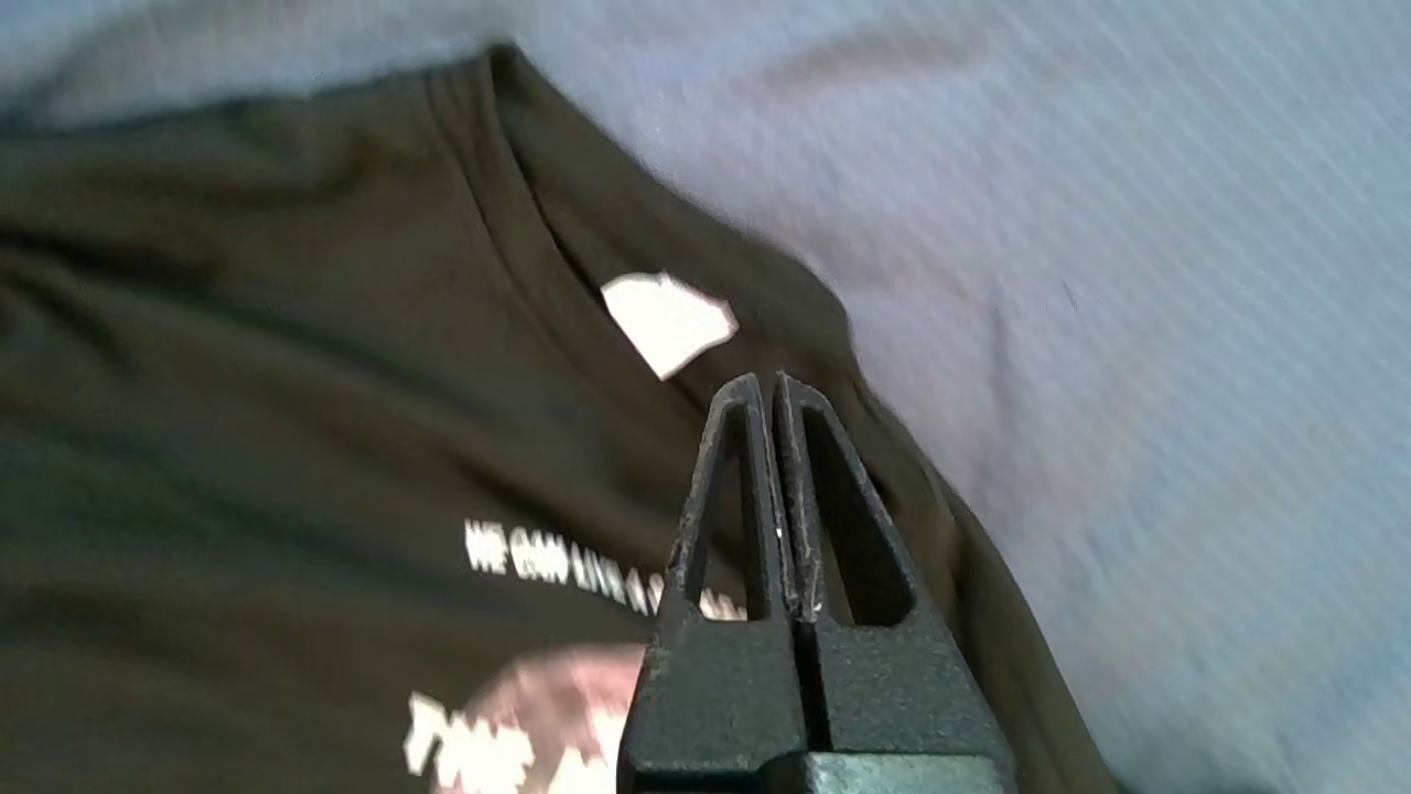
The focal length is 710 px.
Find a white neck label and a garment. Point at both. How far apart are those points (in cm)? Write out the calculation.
White neck label: pixel (667, 320), depth ≈ 21.3 cm
Garment: pixel (276, 387), depth ≈ 19.5 cm
Offset across the image ≈ 10.9 cm
Depth offset = 21.3 - 19.5 = 1.8 cm
Total distance = sqrt(offset across the image^2 + depth offset^2) = sqrt(10.9^2 + 1.8^2) = 11.0 cm
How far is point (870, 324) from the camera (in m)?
0.226
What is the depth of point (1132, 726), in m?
0.248
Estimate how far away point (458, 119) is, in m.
0.205
